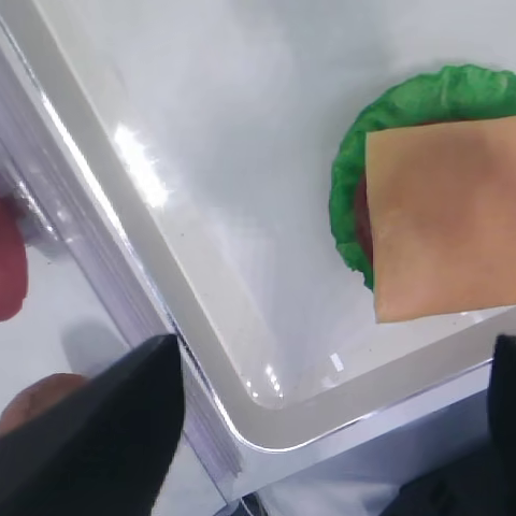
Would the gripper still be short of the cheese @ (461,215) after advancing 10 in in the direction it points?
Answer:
no
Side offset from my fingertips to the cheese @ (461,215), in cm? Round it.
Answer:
right by 6 cm
